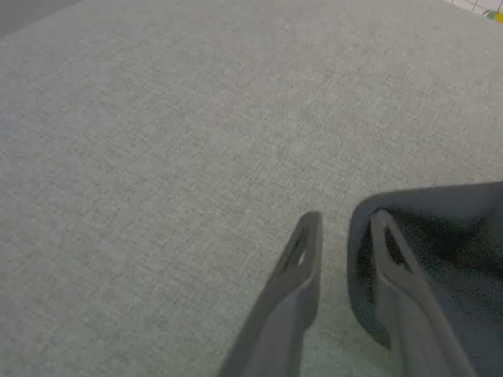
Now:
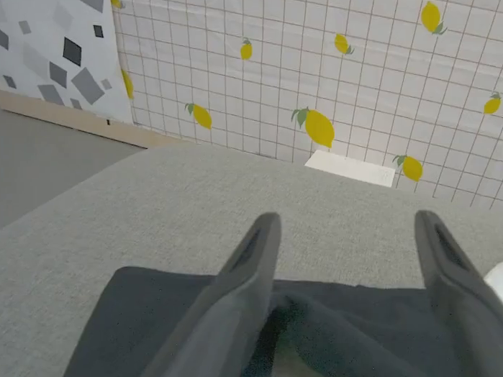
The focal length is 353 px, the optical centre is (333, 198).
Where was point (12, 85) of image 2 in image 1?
out of view
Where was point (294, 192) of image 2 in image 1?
[392, 2]
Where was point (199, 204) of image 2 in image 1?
out of view
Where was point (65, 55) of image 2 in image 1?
out of view
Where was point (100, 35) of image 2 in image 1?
out of view
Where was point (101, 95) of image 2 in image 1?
out of view
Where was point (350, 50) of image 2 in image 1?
out of view
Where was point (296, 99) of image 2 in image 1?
out of view
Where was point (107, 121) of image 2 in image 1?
out of view
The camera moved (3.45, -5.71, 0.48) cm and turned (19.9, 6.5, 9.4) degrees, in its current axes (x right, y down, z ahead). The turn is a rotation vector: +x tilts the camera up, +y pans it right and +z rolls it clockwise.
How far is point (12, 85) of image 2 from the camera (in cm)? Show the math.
Match in image 1: out of view, so can't triangulate
Depth ≈ 109.5 cm
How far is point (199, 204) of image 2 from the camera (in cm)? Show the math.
Match in image 1: out of view, so can't triangulate
Depth ≈ 32.5 cm
